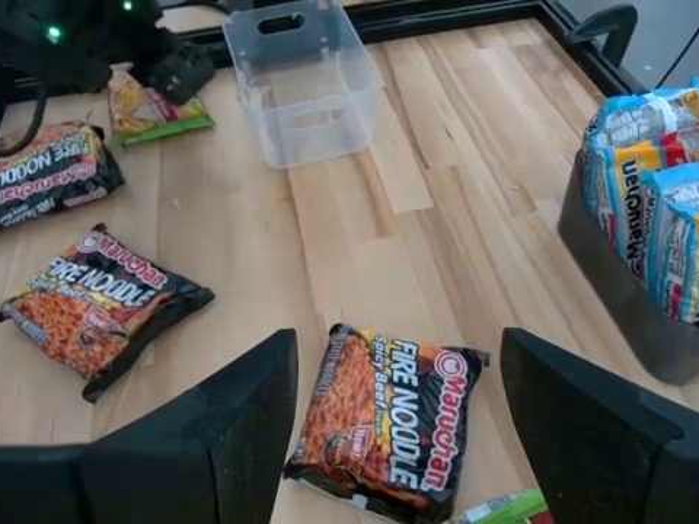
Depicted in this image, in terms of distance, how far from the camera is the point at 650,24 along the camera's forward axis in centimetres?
217.3

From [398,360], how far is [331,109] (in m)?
0.267

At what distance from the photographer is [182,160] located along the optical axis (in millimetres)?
528

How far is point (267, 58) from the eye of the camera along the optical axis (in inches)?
24.32

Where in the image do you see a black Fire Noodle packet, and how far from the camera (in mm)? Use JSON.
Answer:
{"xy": [386, 415], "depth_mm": 316}

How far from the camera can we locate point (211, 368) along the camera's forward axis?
0.381m

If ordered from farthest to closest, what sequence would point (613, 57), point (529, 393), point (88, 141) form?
1. point (613, 57)
2. point (88, 141)
3. point (529, 393)

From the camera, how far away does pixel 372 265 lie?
1.419 ft

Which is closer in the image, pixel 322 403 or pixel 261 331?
pixel 322 403

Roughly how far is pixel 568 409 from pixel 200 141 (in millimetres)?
538

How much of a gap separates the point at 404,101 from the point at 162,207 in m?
0.305

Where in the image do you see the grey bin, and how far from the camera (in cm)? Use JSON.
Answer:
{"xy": [626, 297], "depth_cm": 36.2}

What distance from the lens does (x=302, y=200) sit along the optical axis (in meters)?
0.485

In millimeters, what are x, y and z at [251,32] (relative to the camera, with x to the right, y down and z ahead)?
(-123, -287, 594)

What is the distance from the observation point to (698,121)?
353 millimetres

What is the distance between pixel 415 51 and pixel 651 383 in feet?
1.611

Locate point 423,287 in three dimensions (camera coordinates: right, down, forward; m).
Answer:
(0.065, 0.023, 0.416)

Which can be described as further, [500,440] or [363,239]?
[363,239]

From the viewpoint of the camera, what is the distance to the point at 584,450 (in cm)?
7.3
